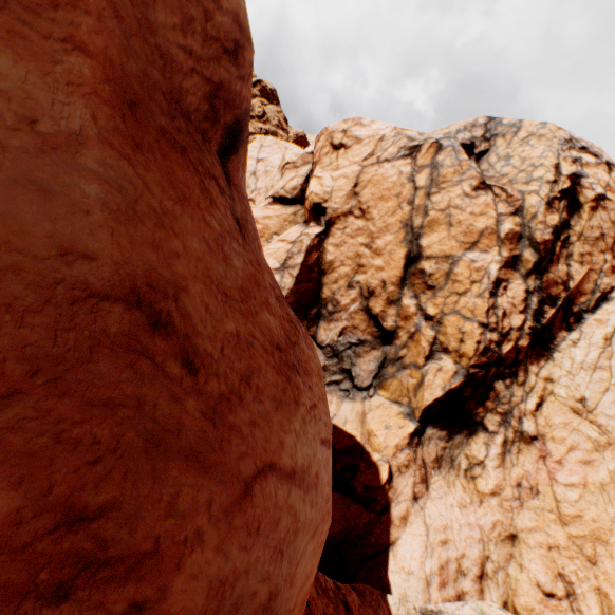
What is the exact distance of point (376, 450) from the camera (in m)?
15.4

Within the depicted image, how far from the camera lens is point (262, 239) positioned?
23.2 meters

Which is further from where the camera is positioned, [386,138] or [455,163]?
[386,138]

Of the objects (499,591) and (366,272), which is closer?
(499,591)

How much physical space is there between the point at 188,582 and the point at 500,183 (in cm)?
2104

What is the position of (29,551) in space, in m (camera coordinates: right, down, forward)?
(-0.92, 0.81, 1.15)

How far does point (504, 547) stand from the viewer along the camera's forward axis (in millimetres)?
13923

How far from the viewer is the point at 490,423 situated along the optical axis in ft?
53.2

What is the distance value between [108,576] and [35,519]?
1.22 ft

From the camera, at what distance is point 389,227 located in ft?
61.8

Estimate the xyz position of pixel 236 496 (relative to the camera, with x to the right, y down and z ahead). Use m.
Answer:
(-0.39, 1.04, 1.86)

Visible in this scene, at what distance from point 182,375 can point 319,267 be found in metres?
18.8

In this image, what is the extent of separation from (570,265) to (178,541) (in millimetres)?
21024

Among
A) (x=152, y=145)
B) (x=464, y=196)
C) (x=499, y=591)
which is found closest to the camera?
(x=152, y=145)

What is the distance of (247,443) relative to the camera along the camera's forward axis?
2118 mm

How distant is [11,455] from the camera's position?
1.14m

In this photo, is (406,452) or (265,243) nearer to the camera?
(406,452)

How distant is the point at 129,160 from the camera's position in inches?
71.6

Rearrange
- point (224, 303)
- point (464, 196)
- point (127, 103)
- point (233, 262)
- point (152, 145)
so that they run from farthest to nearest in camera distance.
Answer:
point (464, 196), point (233, 262), point (224, 303), point (152, 145), point (127, 103)

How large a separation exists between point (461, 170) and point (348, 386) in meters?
13.1

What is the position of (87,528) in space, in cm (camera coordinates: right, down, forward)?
(-80, 81, 126)

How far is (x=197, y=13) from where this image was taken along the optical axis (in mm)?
2203

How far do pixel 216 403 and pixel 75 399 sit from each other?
2.55 ft
